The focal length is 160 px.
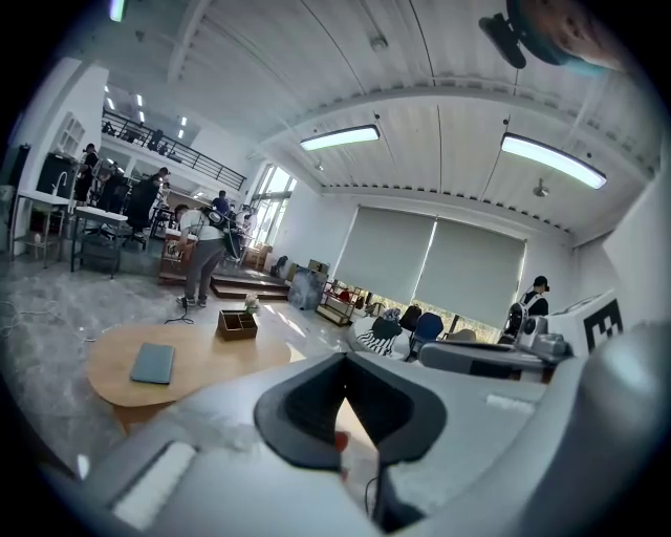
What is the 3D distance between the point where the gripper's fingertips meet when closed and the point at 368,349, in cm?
195.3

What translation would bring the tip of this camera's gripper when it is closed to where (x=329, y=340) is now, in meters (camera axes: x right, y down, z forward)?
(-0.173, 0.905, 1.971)

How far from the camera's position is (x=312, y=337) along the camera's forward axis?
2018 mm

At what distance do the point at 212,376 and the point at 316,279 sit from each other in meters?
2.543

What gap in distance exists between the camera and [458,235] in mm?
2399

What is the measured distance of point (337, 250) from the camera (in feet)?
11.156

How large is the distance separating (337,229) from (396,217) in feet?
4.308

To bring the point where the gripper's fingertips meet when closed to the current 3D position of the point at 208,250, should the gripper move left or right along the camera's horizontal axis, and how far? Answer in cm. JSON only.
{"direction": "left", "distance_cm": 147.6}

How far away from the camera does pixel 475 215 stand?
7.072ft

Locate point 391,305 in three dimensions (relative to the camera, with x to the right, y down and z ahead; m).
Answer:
(0.962, 0.661, 2.923)

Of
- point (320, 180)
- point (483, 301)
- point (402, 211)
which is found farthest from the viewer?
point (320, 180)

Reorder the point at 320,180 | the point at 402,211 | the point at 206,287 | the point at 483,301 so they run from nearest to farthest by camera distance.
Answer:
1. the point at 206,287
2. the point at 483,301
3. the point at 402,211
4. the point at 320,180

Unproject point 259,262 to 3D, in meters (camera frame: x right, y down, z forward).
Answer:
(-2.278, -0.243, 4.079)

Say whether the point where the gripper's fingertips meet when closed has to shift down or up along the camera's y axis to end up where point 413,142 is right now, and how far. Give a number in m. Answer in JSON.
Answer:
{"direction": "up", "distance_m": 1.707}

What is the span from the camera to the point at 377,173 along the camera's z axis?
2530 mm

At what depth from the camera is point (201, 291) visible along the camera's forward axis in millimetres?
1615

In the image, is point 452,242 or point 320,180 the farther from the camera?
point 320,180

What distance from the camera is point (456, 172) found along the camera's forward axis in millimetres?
1745

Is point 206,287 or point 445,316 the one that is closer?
point 206,287

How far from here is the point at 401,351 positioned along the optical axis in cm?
193.7

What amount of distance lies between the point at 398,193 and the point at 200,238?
124.62 inches

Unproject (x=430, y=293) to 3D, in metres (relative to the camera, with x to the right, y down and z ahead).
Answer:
(1.560, 0.382, 2.550)

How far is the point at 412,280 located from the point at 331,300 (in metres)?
1.624

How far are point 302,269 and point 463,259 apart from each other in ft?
9.736

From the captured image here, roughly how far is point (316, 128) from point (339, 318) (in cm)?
308.7

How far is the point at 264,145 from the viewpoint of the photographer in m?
2.202

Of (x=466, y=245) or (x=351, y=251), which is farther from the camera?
(x=351, y=251)
